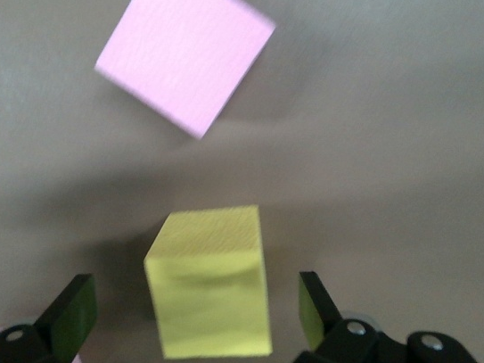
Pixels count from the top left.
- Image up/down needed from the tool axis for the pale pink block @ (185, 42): Up
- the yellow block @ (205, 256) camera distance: 0.164 m
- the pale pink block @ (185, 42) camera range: 0.150 m
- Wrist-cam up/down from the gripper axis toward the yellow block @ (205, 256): Up
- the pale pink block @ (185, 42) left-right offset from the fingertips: Left by 0.004 m
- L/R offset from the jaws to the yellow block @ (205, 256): Right by 0.004 m
